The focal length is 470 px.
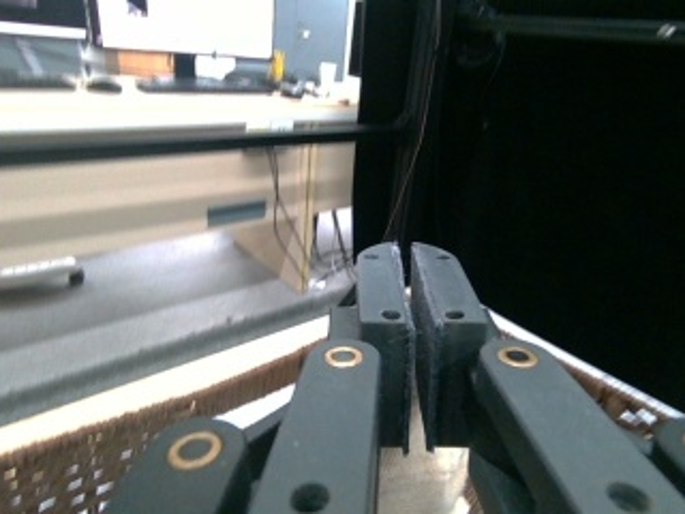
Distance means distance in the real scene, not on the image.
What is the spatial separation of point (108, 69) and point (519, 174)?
57.75 inches

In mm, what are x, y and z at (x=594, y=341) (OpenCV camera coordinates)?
(727, 244, 1314)

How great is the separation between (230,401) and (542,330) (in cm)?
133.9

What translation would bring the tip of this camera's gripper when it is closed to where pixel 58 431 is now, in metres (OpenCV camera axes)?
(-0.167, 0.088, 0.142)

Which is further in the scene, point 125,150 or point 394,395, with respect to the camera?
point 125,150

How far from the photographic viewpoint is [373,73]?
56.49 inches

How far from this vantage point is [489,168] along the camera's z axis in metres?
1.51

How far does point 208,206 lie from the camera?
1.55 metres

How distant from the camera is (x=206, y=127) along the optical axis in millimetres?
1250

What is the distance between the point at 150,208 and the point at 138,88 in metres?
0.40

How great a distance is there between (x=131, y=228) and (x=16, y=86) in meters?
0.49

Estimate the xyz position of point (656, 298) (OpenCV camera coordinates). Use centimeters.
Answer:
(80.2, 10.7, 115.6)

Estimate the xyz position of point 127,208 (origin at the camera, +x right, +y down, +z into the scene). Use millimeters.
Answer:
(-642, -144, 1405)

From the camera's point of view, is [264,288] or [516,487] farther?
[264,288]

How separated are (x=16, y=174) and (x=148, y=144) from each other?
16.72 inches

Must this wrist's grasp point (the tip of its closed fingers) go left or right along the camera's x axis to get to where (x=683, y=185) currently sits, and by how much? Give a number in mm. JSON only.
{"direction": "right", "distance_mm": 787}

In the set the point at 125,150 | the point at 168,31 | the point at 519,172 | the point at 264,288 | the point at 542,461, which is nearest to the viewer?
the point at 542,461

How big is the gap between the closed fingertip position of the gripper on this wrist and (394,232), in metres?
1.56

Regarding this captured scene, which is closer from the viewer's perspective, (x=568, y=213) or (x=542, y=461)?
(x=542, y=461)

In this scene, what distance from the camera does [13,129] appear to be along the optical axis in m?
1.06

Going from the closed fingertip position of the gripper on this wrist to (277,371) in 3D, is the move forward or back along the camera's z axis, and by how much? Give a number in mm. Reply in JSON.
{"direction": "forward", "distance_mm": 224}

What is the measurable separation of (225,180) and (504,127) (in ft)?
2.99

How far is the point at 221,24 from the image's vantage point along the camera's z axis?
174.6cm

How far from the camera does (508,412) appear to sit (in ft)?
0.20

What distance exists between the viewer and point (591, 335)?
1.31m

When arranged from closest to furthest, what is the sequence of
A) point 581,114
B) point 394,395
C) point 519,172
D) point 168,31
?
1. point 394,395
2. point 581,114
3. point 519,172
4. point 168,31

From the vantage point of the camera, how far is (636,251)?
117.3cm
